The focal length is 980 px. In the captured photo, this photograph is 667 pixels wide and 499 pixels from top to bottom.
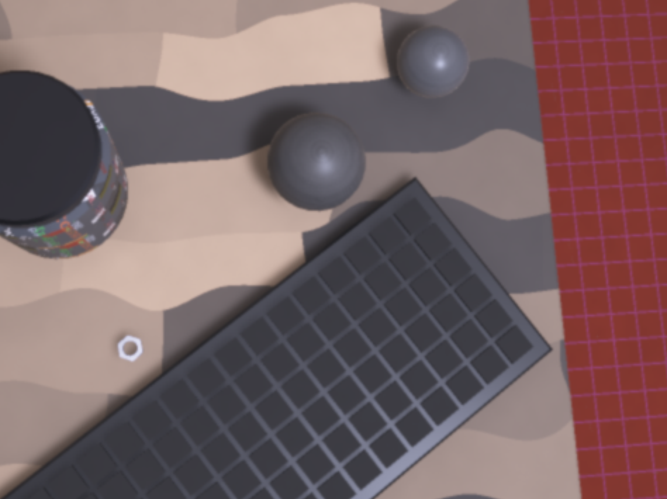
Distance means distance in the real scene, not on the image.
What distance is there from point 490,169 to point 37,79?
284 mm

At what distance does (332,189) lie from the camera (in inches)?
21.22

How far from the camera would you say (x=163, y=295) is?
1.866 feet

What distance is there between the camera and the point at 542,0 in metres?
1.355

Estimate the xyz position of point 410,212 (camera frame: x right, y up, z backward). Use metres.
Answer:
(0.045, 0.022, -0.575)

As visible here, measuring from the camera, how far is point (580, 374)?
130.5 centimetres

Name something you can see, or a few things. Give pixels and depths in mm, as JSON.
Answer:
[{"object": "jar", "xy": [33, 163], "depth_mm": 436}, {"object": "keyboard", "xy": [238, 446], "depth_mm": 551}]

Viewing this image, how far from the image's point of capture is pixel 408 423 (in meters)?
0.562

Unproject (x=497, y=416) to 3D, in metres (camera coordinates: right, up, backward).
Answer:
(0.097, -0.099, -0.586)

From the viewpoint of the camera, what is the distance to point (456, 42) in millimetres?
567

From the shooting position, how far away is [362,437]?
0.561 m

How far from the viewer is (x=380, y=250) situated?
0.574m

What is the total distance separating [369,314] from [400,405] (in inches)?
2.15

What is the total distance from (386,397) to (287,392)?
0.185 ft
